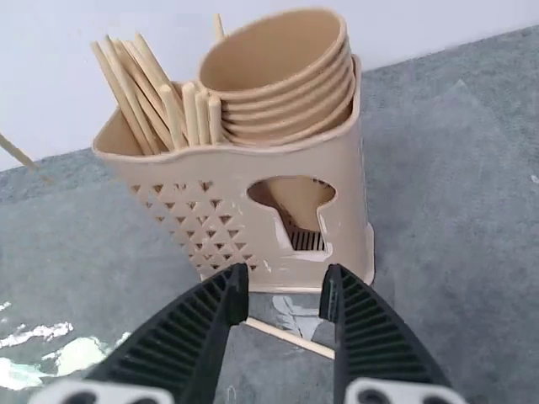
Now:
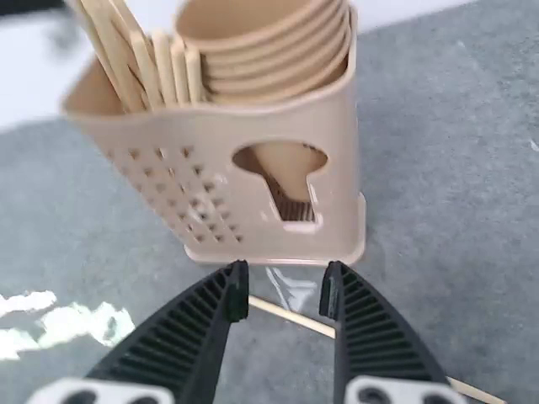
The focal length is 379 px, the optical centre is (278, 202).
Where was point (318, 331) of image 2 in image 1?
[330, 358]
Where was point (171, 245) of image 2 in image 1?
[187, 274]
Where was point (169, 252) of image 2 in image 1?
[185, 281]
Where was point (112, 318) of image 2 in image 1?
hidden
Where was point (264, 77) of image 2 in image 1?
[278, 121]
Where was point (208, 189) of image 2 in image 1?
[224, 220]
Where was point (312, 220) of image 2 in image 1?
[322, 250]
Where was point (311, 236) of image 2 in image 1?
[320, 264]
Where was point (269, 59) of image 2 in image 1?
[282, 105]
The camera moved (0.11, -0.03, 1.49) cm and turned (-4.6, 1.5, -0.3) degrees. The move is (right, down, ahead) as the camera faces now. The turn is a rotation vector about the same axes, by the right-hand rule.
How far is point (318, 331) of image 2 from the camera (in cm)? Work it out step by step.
Same point in image 1: (330, 358)
Lens distortion: small
With the camera's turn undone = (330, 358) rotated by (4.6, -1.5, 0.3) degrees = (318, 323)
Parallax in y = 323 - 331 = -8 px, too small to triangulate
Depth: about 25.5 cm
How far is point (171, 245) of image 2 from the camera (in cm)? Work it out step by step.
Same point in image 1: (187, 274)
Lens distortion: small
With the camera's turn undone = (187, 274) rotated by (4.6, -1.5, 0.3) degrees = (177, 243)
Parallax in x = 177 - 171 = 6 px, too small to triangulate
Depth: about 32.7 cm
